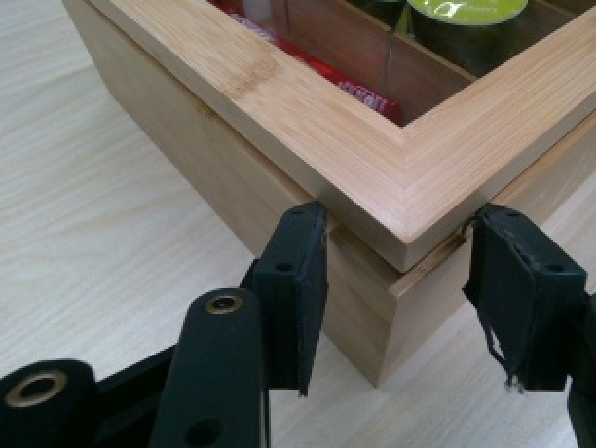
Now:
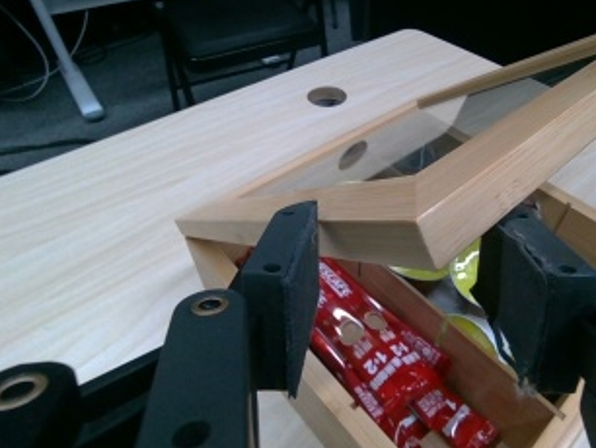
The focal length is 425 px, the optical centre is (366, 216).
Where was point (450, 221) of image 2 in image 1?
moved
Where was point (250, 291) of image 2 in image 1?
on the gripper
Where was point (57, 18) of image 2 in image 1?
out of view
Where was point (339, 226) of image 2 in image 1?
moved
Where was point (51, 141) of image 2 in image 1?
hidden
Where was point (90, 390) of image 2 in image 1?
on the gripper
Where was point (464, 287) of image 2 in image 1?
[419, 3]
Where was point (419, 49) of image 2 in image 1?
out of view
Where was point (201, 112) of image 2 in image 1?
out of view
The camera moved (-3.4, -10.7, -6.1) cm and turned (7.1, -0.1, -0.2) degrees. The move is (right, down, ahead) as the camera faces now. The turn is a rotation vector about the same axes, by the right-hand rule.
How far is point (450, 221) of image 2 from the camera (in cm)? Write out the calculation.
Same point in image 1: it moved, so can't triangulate
Estimated depth ≈ 8.9 cm
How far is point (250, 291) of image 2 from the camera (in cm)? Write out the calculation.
Same point in image 1: it moves with the camera, so can't triangulate
Estimated depth ≈ 7.3 cm
